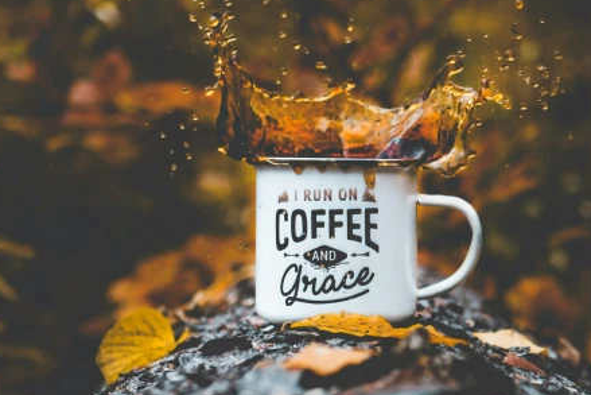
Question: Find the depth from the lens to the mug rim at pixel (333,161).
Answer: 604 millimetres.

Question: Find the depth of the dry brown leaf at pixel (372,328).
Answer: 588 millimetres.

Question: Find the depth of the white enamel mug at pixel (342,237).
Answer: 606 millimetres.

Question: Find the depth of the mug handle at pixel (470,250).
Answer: 635 millimetres.

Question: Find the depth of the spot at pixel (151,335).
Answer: 639 millimetres.

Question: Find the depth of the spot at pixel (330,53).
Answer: 936 millimetres.

